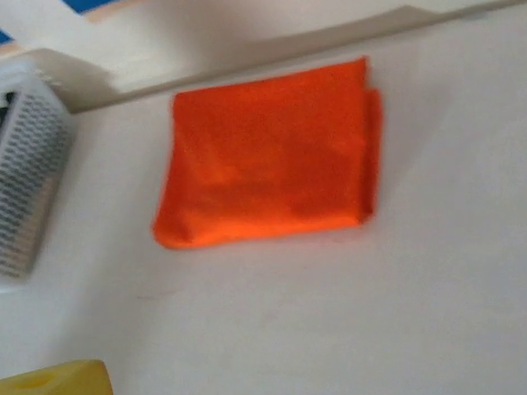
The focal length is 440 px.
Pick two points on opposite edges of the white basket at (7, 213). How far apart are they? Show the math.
Real span ≈ 31.0 cm
Edges: (20, 61), (20, 284)
Apparent span = 284 - 61 = 223 px
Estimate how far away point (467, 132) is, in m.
0.40
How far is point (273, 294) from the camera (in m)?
0.42
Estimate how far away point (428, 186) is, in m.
0.40
